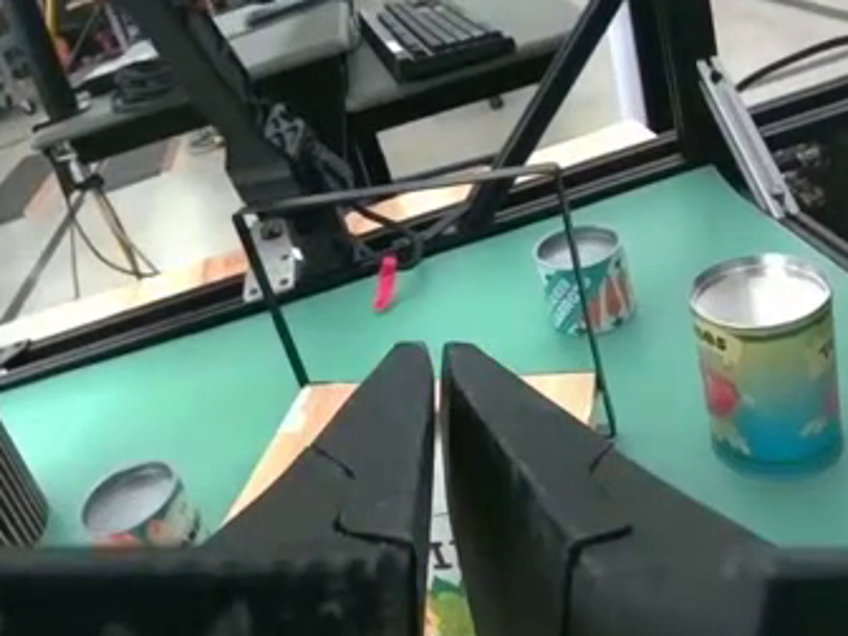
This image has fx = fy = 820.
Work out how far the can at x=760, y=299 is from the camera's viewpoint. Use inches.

16.1 inches.

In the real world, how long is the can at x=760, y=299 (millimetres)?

111 millimetres.

